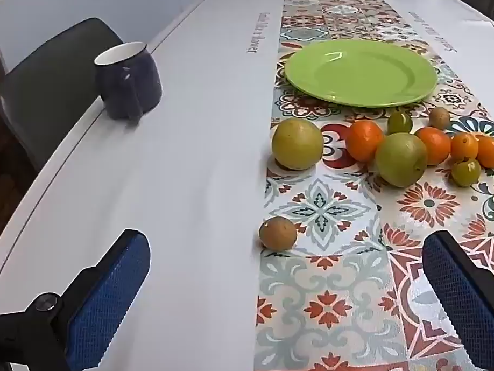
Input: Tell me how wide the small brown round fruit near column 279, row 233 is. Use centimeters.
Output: around 2.9 cm
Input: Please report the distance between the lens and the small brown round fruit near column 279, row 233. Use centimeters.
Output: around 23.8 cm
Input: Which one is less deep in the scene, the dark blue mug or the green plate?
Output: the dark blue mug
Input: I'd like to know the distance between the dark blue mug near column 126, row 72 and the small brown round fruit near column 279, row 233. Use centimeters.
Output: around 28.3 cm
